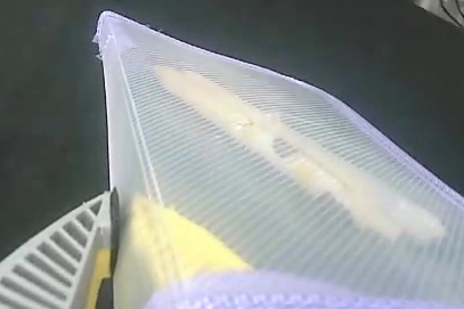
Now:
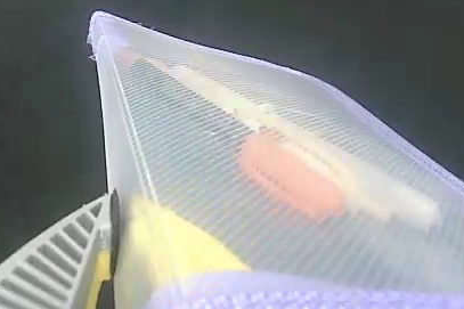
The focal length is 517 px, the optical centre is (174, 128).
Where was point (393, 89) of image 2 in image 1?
[443, 148]
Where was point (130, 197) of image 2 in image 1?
moved
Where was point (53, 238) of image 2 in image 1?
on the gripper
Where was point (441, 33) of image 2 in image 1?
out of view
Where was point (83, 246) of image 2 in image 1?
on the gripper
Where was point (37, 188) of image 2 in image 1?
hidden
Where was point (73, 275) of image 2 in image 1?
on the gripper
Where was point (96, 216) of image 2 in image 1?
on the gripper
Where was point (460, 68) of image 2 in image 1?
out of view
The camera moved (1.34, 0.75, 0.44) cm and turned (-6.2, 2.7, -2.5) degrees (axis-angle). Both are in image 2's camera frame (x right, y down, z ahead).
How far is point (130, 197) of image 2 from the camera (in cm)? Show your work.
Same point in image 1: it moved, so can't triangulate
Depth: about 14.2 cm
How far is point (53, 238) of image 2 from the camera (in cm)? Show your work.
Same point in image 1: it moves with the camera, so can't triangulate
Depth: about 11.3 cm
